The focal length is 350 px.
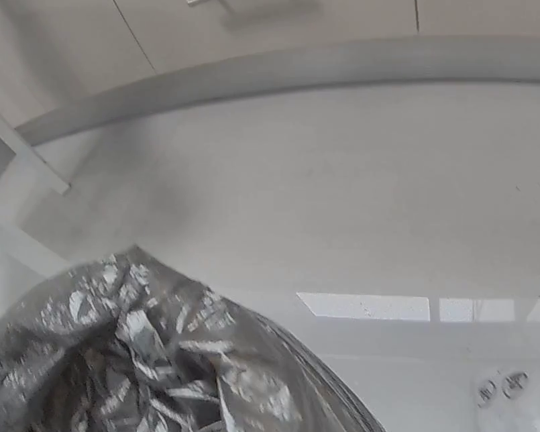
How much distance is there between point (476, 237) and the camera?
337 millimetres

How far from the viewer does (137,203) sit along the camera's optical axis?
2.061 ft

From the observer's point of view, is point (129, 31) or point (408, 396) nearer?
point (408, 396)

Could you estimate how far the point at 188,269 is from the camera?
19.16 inches

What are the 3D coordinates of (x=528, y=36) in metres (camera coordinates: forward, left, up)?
(0.355, -0.324, 0.261)

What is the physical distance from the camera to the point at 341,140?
51.5 centimetres

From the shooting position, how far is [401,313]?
32.7cm

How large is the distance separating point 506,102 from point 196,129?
21.81 inches

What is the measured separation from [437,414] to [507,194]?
0.889 feet

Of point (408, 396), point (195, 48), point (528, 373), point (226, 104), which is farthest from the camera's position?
point (226, 104)

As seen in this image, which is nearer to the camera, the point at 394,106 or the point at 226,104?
the point at 394,106

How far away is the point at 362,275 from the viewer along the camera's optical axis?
372mm

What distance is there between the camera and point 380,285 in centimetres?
35.6

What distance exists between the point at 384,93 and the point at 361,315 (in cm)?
38.4

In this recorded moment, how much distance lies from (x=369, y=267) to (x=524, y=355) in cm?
19.1

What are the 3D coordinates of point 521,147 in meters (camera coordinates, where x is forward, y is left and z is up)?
(0.380, -0.328, 0.103)

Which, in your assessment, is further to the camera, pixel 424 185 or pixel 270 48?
pixel 270 48

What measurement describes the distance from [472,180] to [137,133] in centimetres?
68.9

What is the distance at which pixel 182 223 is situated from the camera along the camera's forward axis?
21.53 inches

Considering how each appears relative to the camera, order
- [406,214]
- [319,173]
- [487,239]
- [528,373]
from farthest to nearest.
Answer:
[319,173] → [406,214] → [487,239] → [528,373]

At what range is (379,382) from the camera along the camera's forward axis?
0.299 metres

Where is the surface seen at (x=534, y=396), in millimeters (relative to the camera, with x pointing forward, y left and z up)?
(175, -177, -131)

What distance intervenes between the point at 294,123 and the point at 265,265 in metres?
0.262
